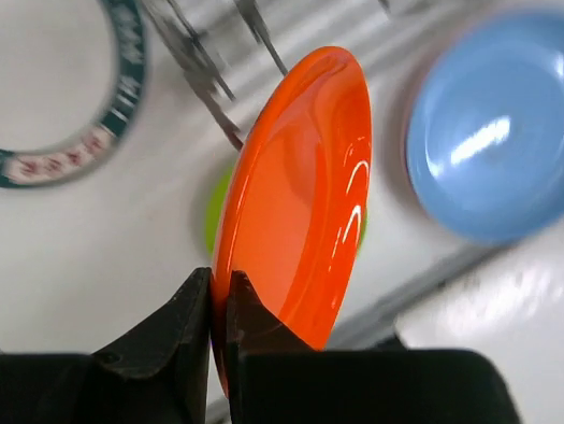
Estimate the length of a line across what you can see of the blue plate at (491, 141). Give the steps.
Real size ~ 19.6 cm
Edge pixels: (490, 20), (490, 242)
Apparent size = 242 - 20 = 222 px
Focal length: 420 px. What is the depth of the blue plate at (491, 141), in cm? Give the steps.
Distance from the camera = focal length * real size / apparent size = 420 * 19.6 / 222 = 37.1 cm
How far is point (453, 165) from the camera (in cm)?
39.1
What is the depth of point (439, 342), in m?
0.471
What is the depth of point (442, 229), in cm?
42.4
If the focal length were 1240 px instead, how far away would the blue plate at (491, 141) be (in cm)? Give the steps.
Distance from the camera = focal length * real size / apparent size = 1240 * 19.6 / 222 = 109.5 cm
